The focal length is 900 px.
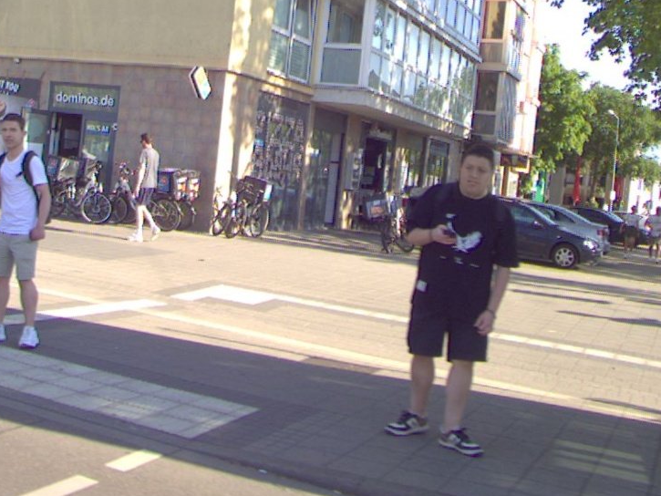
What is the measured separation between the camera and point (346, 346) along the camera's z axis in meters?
8.82

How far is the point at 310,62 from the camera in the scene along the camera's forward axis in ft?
72.6

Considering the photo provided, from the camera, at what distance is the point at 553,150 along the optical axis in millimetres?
60000

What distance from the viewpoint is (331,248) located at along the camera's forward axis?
61.5ft

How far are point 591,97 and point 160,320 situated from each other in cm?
5277

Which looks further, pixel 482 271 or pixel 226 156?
pixel 226 156

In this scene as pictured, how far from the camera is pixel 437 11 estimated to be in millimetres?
26620

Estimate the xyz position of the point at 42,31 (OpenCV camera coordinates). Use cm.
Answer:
(-656, -473, 1969)

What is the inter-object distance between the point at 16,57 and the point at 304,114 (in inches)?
277

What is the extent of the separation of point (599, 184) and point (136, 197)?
67.2 m

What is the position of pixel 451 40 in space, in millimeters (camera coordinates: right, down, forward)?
(3699, -6185, 27905)

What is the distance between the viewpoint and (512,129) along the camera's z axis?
130 ft

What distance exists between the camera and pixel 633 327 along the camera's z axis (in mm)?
11996

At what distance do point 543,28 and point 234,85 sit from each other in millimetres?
34925

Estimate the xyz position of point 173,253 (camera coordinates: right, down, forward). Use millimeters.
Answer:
(-2596, 87, 14703)

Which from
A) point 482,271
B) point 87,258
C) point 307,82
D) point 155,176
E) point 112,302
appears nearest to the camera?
point 482,271

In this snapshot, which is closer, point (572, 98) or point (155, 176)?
point (155, 176)

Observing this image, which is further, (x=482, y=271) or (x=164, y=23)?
(x=164, y=23)

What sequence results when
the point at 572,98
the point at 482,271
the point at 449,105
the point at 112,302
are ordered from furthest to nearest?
1. the point at 572,98
2. the point at 449,105
3. the point at 112,302
4. the point at 482,271

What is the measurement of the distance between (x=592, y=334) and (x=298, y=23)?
43.0 ft

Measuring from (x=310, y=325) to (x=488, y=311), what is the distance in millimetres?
4679

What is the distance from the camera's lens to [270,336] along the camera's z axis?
874 centimetres

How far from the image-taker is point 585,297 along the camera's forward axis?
1469 centimetres
